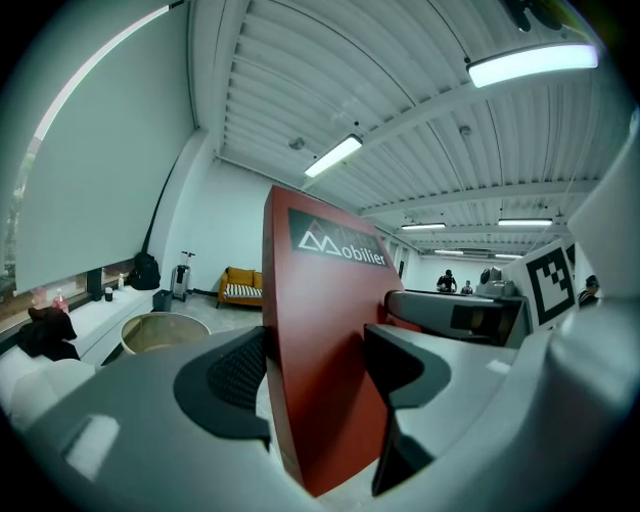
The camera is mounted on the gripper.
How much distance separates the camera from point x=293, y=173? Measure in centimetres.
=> Close to 310.2 cm.
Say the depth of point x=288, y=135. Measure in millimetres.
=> Point x=288, y=135 sits about 1974 mm away.
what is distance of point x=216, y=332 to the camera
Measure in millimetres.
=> 1572 mm, roughly.
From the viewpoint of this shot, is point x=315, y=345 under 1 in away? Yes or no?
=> no
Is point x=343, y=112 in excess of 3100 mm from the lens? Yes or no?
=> no
